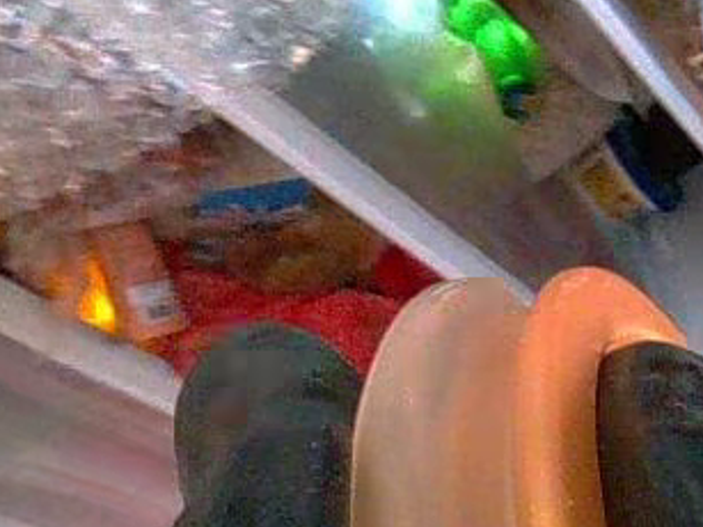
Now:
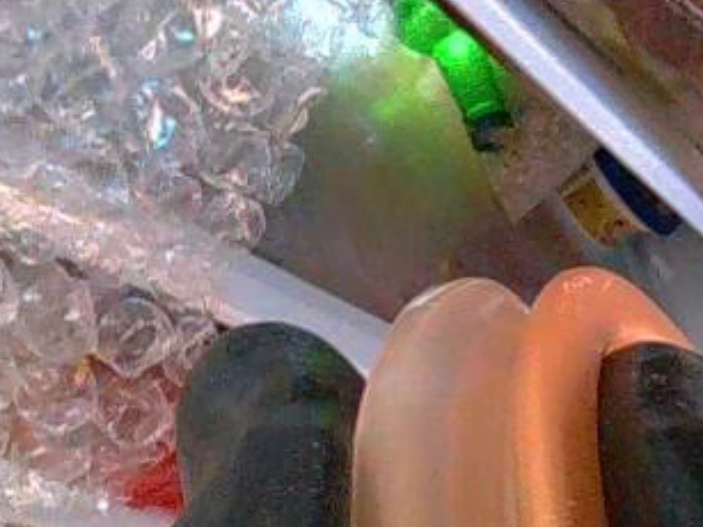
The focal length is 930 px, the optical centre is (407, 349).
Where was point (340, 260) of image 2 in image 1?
[394, 159]
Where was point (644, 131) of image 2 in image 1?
[627, 16]
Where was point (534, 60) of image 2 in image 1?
out of view
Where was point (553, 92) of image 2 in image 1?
out of view
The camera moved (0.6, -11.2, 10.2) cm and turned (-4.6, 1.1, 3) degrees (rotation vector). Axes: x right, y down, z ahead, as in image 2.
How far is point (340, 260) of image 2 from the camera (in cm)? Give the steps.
Match in image 1: (394, 159)
Lens distortion: small
With the camera's turn undone = (394, 159) rotated by (4.6, -1.1, -3) degrees = (364, 81)
Shift in y = 81 - 260 = -179 px
Pixels from centre = 81 - 349 = -268 px
Depth = (focal length · move down - pixels from centre · move ahead) / shift = (930 · (-11.2) - (-268) · 10.2) / (-179) = (-10416 - (-2733.6)) / (-179) = -7682.4 / (-179) = 42.9 cm
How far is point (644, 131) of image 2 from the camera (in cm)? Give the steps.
Match in image 1: (627, 16)
Lens distortion: small
With the camera's turn undone = (627, 16) rotated by (4.6, -1.1, -3) degrees = (595, -80)
Shift in y = -80 - 131 = -211 px
Pixels from centre = -80 - 349 = -429 px
Depth = (focal length · move down - pixels from centre · move ahead) / shift = (930 · (-11.2) - (-429) · 10.2) / (-211) = (-10416 - (-4375.8)) / (-211) = -6040.2 / (-211) = 28.6 cm
